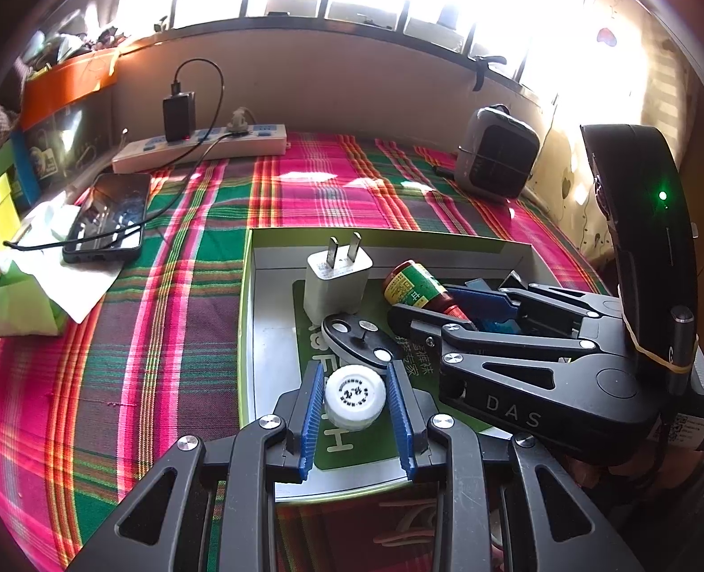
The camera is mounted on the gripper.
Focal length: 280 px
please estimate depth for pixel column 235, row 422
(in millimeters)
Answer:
Roughly 114 mm from the viewpoint.
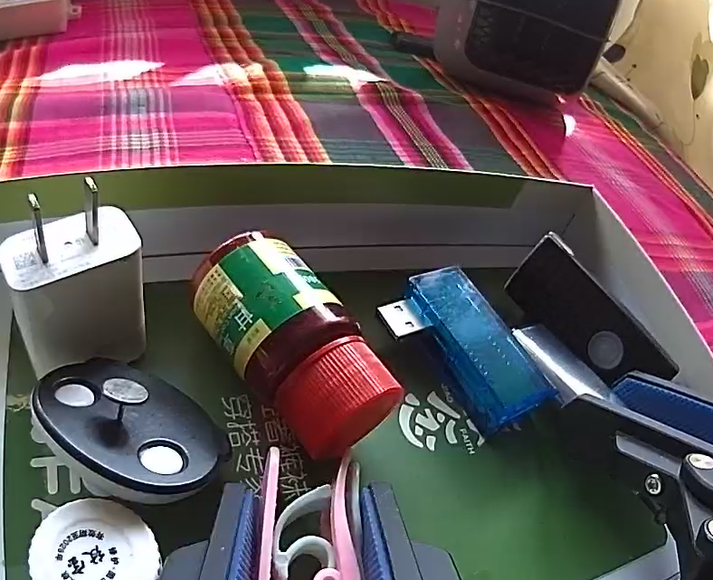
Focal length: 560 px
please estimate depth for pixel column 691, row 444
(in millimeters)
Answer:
Roughly 115 mm from the viewpoint.
